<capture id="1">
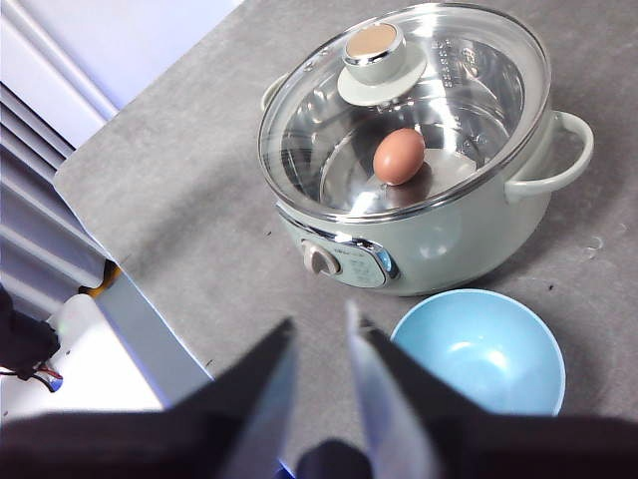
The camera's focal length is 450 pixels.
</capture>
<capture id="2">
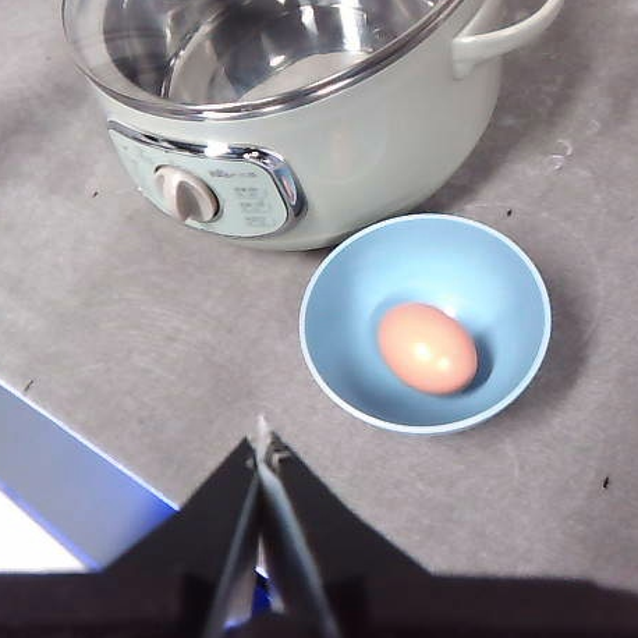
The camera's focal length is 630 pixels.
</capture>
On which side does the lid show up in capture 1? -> right
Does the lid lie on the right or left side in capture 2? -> left
